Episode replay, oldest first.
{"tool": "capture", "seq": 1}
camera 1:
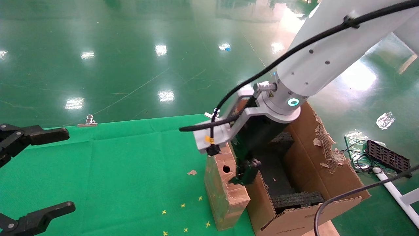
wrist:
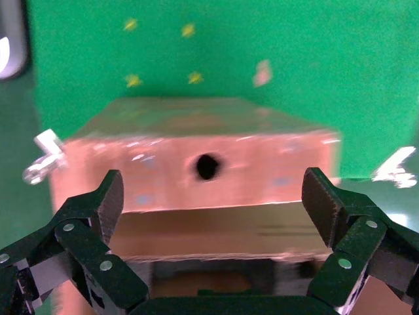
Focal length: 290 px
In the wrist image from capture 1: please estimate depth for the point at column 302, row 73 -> 0.398m
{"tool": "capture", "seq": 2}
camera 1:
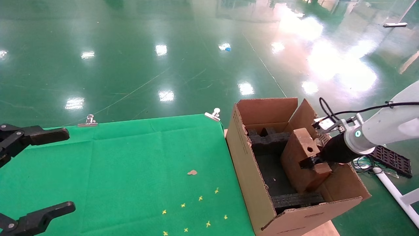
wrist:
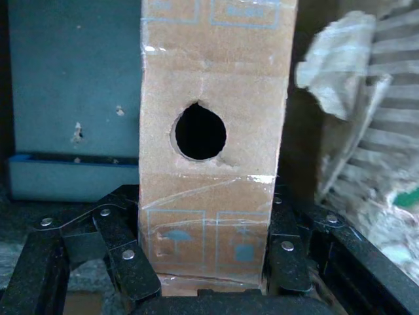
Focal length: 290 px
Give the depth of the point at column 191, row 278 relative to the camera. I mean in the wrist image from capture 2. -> 0.109m
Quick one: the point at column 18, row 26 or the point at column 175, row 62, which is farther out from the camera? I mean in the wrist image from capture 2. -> the point at column 18, row 26
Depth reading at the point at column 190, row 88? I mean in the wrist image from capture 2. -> 0.092m
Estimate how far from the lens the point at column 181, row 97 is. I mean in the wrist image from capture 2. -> 0.092m
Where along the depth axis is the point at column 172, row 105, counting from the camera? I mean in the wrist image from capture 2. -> 0.093m
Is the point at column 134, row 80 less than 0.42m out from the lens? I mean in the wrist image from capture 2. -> yes
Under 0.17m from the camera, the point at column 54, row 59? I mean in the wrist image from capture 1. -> no
